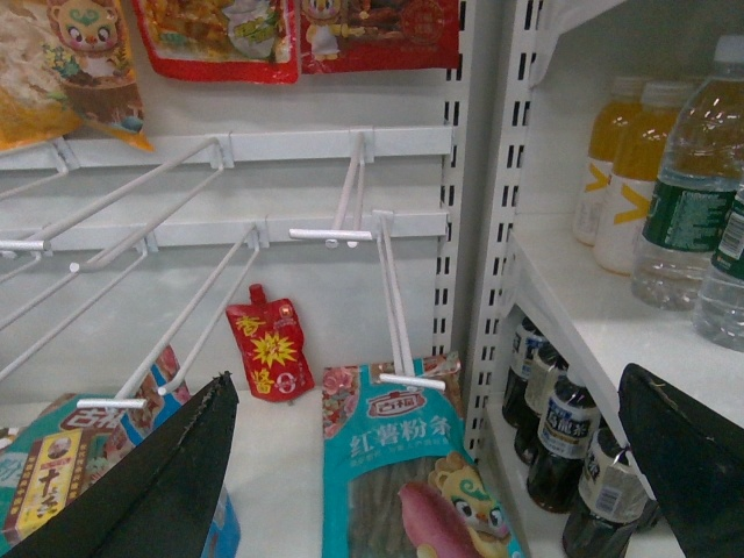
Camera distance of the red pouch seen at (x=267, y=330)? Round it.
25 inches

Give your best guess for how wide the red pouch seen at (x=267, y=330) is. Round it.
3 inches

